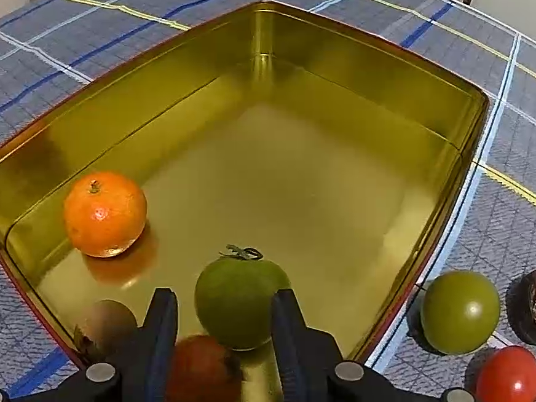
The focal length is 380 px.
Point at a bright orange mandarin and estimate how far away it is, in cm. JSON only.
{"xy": [104, 213], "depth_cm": 15.7}
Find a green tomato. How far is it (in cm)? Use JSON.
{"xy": [241, 303], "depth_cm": 12.8}
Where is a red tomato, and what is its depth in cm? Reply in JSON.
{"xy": [509, 379], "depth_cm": 10.4}
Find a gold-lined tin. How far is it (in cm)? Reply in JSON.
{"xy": [348, 56], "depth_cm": 23.3}
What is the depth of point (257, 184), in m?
0.201
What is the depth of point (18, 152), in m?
0.168
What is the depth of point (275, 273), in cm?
13.4
